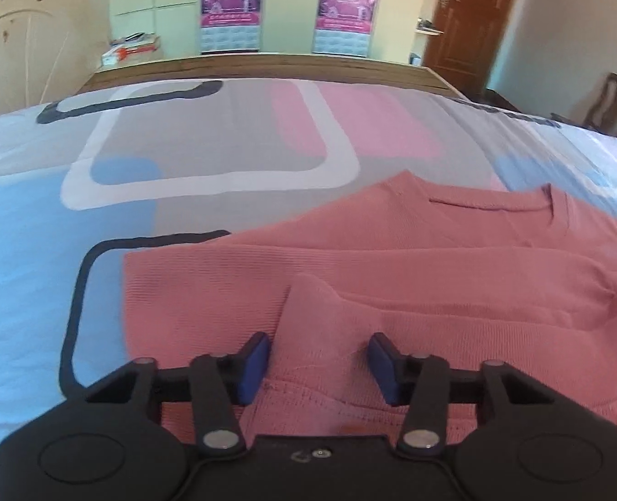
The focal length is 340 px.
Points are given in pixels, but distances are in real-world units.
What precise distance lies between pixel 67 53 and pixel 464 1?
309.3 cm

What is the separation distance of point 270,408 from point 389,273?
0.344 ft

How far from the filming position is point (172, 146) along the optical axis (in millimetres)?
280

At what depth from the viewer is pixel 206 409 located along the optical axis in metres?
0.07

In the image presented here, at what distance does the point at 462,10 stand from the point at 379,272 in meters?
3.37

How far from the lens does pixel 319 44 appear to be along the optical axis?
206.9 cm

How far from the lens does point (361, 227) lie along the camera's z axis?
0.22 metres

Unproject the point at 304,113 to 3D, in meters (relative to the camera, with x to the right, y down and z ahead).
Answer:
(-0.005, -0.144, 0.340)

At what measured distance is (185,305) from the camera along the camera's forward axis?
0.17m

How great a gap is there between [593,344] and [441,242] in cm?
13.1

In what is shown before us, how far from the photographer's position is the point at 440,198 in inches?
10.19

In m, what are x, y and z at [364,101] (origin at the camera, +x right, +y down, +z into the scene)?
(0.066, -0.178, 0.376)

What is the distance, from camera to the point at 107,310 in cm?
17.1

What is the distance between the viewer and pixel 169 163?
26.2 cm

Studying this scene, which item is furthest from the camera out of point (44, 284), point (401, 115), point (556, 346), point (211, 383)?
point (401, 115)

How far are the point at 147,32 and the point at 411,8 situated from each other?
6.031 ft

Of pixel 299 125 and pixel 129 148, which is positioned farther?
pixel 299 125

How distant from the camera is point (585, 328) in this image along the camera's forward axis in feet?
0.56

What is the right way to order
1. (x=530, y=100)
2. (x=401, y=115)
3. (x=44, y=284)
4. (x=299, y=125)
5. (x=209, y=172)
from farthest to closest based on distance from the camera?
(x=530, y=100) > (x=401, y=115) > (x=299, y=125) > (x=209, y=172) > (x=44, y=284)

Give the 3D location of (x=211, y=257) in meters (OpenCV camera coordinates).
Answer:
(-0.056, 0.004, 0.193)

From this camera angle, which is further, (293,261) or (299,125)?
(299,125)

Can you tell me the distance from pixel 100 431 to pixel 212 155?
0.825 ft

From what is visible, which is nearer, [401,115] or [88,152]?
[88,152]
